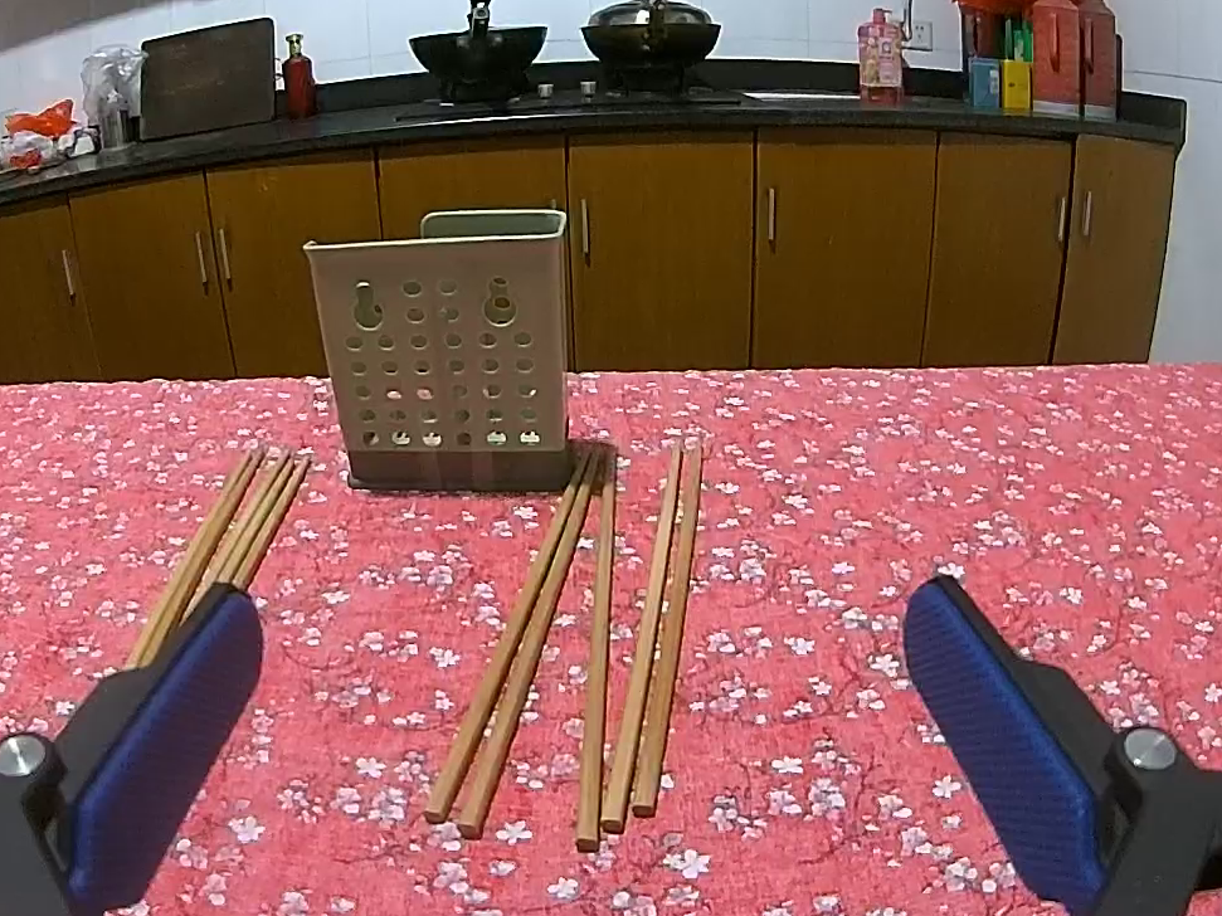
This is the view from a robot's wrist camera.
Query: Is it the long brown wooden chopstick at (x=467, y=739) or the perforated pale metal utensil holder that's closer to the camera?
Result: long brown wooden chopstick
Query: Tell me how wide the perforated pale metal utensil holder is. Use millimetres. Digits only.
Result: 130
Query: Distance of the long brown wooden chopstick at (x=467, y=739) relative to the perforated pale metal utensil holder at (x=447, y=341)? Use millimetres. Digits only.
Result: 206
